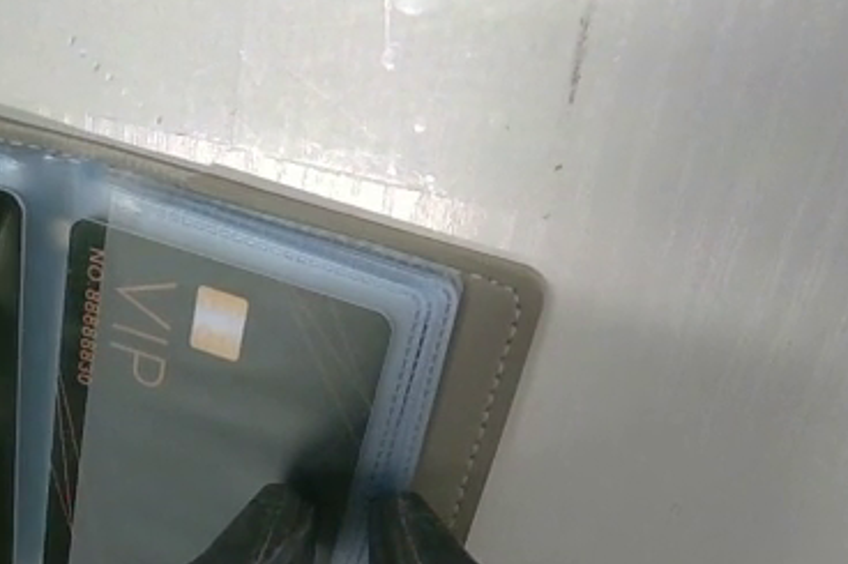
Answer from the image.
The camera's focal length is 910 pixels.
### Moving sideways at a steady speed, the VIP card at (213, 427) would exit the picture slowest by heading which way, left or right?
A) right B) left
A

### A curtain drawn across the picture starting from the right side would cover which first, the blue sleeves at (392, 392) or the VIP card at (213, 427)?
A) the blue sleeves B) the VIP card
A

